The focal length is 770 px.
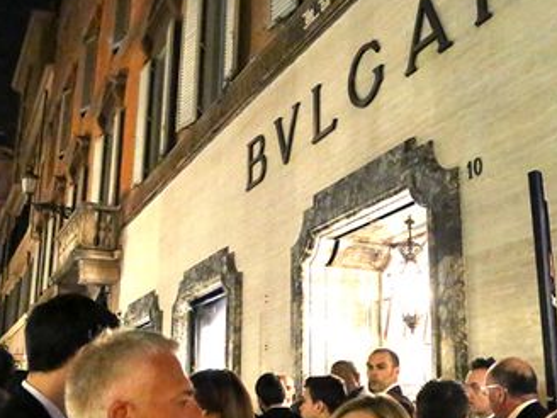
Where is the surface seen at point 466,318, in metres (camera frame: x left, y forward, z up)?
(-1.25, 5.29, -0.73)

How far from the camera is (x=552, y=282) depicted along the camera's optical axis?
381 cm

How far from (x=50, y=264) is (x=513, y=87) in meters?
18.0

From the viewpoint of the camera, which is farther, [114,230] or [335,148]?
[114,230]

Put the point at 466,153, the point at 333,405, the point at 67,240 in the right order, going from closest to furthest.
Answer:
1. the point at 333,405
2. the point at 466,153
3. the point at 67,240

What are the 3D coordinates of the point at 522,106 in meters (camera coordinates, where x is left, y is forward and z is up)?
(-1.55, 5.05, 0.66)

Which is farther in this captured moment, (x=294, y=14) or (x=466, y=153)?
(x=294, y=14)

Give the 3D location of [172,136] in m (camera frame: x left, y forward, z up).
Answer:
(1.77, 12.71, 1.20)

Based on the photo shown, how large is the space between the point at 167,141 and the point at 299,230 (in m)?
5.55

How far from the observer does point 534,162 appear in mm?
4886

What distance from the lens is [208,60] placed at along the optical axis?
11.8 metres

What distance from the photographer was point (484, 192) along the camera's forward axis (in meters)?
5.29

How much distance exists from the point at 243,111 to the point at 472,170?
468cm

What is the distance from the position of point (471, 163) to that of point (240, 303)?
4279 millimetres

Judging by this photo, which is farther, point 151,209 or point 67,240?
point 67,240

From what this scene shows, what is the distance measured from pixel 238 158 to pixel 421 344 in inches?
133

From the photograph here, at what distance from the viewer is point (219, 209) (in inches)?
395

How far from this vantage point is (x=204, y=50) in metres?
11.8

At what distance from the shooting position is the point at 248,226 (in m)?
9.12

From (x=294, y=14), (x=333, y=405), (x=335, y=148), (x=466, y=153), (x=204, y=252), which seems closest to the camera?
(x=333, y=405)

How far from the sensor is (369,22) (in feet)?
23.0

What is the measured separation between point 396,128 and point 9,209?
33935 mm

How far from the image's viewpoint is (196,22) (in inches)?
460
